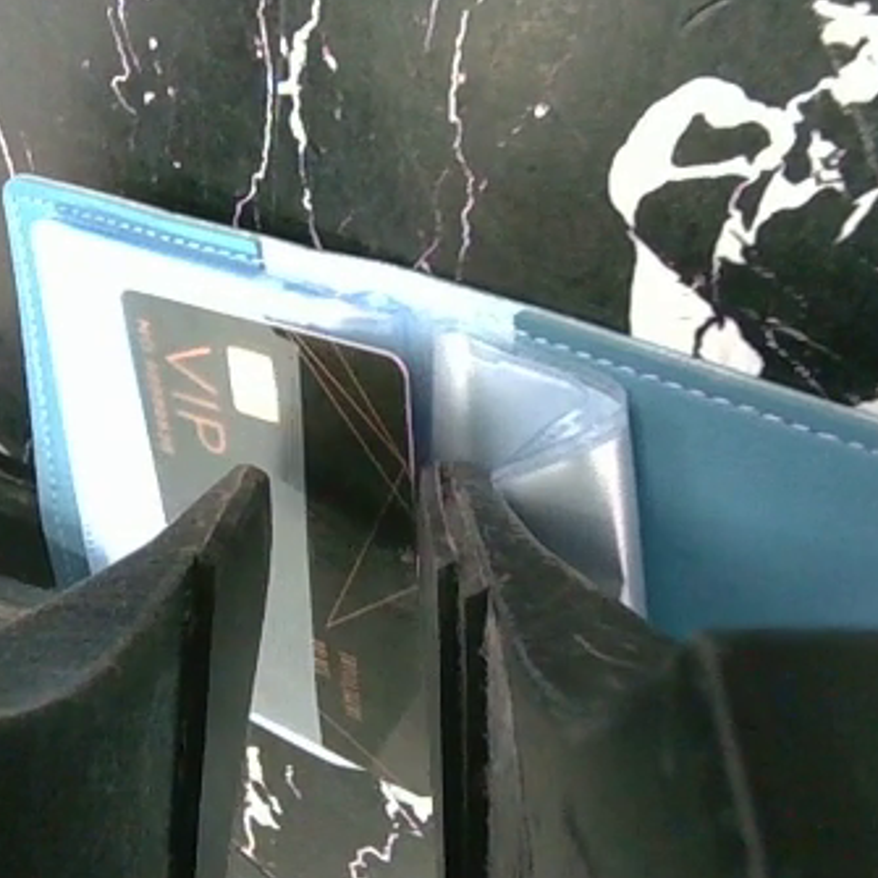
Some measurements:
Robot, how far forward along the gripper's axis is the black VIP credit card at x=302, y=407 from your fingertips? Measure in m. 0.011 m
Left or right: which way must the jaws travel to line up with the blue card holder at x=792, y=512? Right
